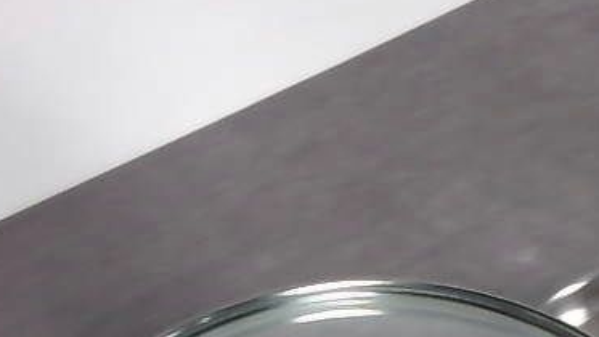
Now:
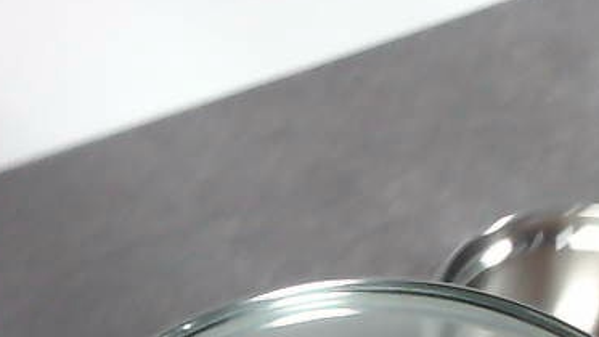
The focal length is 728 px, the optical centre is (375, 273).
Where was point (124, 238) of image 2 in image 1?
[145, 287]
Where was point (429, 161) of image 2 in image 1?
[474, 167]
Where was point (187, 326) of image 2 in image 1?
moved
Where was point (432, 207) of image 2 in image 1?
[483, 223]
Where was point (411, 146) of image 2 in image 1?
[453, 151]
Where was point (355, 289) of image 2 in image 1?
moved
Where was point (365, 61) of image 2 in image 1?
[392, 54]
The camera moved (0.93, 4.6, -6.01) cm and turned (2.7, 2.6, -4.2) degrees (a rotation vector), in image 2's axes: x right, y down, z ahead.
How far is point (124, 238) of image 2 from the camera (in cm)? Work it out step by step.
Match in image 1: (145, 287)
Lens distortion: small
Corrected for the turn = (145, 287) rotated by (-2.7, -2.6, 4.2) degrees = (106, 303)
Parallax in y = 303 - 238 = 65 px
Pixels from centre = 303 - 273 = 30 px
Depth = (focal length × move down - pixels from centre × move ahead) / parallax = (728 × 4.6 - 30 × (-6.01)) / 65 = (3348.8 - (-180.3)) / 65 = 3529.1 / 65 = 54.3 cm
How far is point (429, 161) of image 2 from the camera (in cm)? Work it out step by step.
Match in image 1: (474, 167)
Lens distortion: small
Corrected for the turn = (474, 167) rotated by (-2.7, -2.6, 4.2) degrees = (446, 208)
Parallax in y = 208 - 161 = 47 px
Pixels from centre = 208 - 273 = -65 px
Depth = (focal length × move down - pixels from centre × move ahead) / parallax = (728 × 4.6 - (-65) × (-6.01)) / 47 = (3348.8 - 390.65) / 47 = 2958.15 / 47 = 62.9 cm
